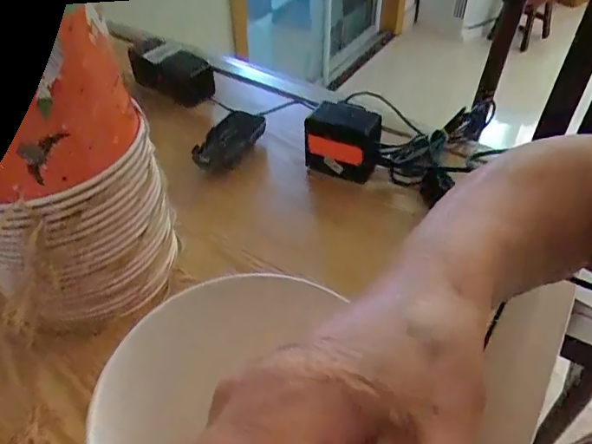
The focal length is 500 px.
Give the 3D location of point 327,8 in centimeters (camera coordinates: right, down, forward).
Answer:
(14.3, -97.9, 230.4)

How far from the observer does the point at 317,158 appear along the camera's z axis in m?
0.59

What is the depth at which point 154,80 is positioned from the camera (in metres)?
0.74

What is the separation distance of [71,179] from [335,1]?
2274mm

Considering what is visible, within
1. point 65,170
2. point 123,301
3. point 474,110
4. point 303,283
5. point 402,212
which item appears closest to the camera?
point 303,283

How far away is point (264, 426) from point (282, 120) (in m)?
0.55

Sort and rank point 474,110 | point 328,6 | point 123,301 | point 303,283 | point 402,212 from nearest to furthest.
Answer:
point 303,283 → point 123,301 → point 402,212 → point 474,110 → point 328,6

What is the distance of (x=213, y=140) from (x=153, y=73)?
190 mm

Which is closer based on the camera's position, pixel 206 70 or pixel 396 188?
pixel 396 188

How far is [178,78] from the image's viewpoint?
72.5cm

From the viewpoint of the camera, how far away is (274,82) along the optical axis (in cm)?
80.0

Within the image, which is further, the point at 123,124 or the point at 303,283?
the point at 123,124

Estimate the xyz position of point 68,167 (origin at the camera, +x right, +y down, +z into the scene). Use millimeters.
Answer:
(-162, -39, 359)

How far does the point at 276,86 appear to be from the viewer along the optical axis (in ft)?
2.59

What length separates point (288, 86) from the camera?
0.77m

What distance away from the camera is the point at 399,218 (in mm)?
562

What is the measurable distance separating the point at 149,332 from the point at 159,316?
0.45 inches

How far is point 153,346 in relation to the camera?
290 mm

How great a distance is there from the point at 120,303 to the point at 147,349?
174 mm

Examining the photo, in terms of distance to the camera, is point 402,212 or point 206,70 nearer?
point 402,212

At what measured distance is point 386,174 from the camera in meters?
0.59

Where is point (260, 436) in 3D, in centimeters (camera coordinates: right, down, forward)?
(-0.8, 4.9, 11.4)

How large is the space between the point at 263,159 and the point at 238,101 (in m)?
0.23
